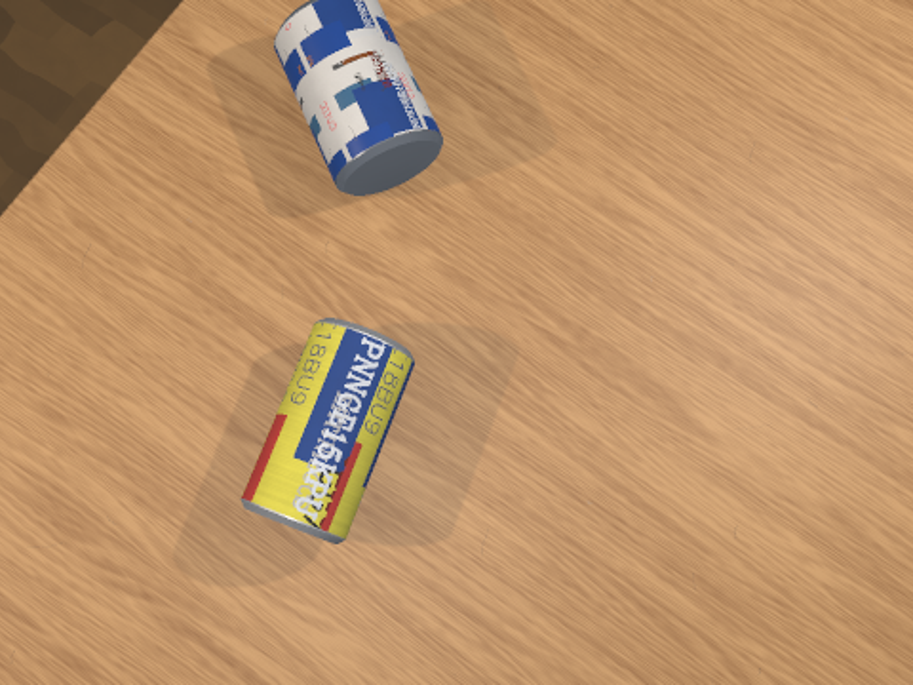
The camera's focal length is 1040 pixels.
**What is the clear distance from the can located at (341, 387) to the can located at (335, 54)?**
about 8.5 centimetres

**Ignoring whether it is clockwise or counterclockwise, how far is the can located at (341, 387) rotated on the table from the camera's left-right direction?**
about 69°

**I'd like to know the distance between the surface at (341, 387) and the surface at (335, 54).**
about 20.4 centimetres

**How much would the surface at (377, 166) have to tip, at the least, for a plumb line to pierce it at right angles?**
about 89°

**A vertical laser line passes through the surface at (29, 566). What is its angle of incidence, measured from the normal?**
about 0°

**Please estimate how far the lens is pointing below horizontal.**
about 78°

